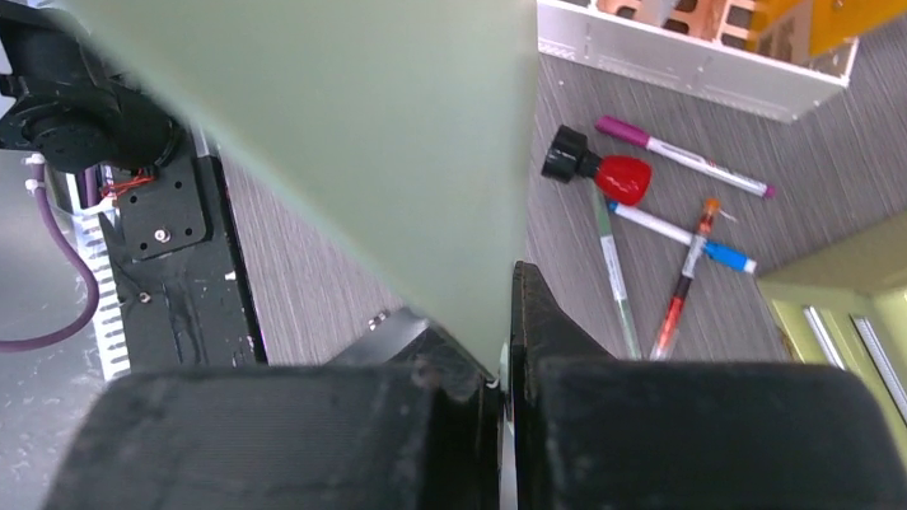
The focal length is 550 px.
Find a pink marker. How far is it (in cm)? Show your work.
Position in the image: (617, 129)
Endpoints: (598, 121), (775, 193)
Size in the image = sqrt((775 - 598)^2 + (193 - 121)^2) = 191 px
True size ≈ 14.2 cm
Distance from the camera = focal length * true size / size in the image = 550 * 14.2 / 191 = 40.9 cm
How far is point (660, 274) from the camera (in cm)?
41.7
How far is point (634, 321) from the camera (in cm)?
40.9
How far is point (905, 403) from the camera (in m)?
0.27
